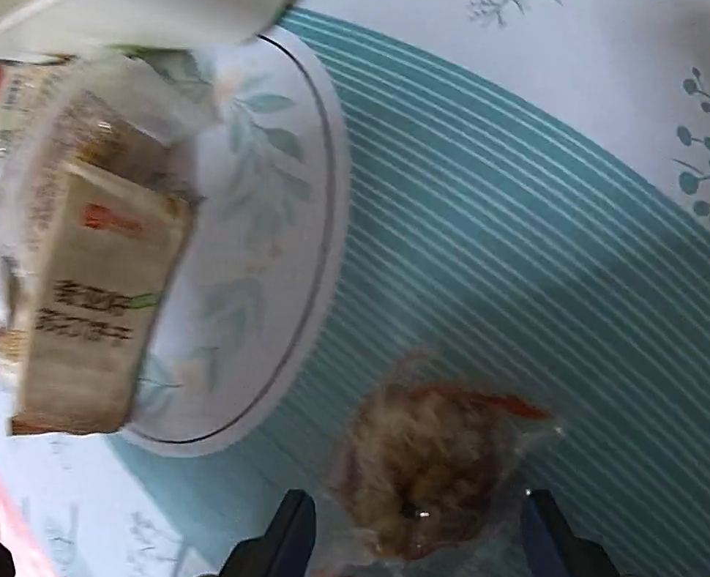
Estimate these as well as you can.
Along the viewing direction, how far away is pixel (x=386, y=378)? 13.9 centimeters
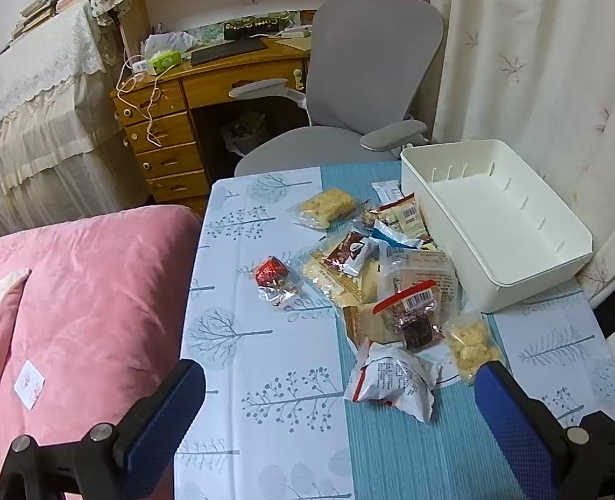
Along the viewing direction, how far away is pixel (x=419, y=212)? 51.9 centimeters
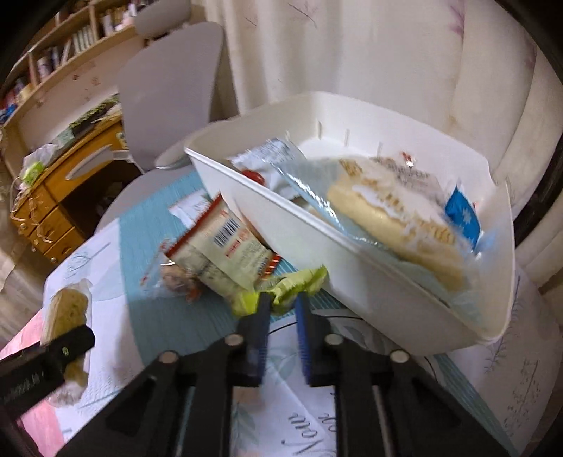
Along the viewing direction, how far away is pixel (x=322, y=119)? 32.1 centimeters
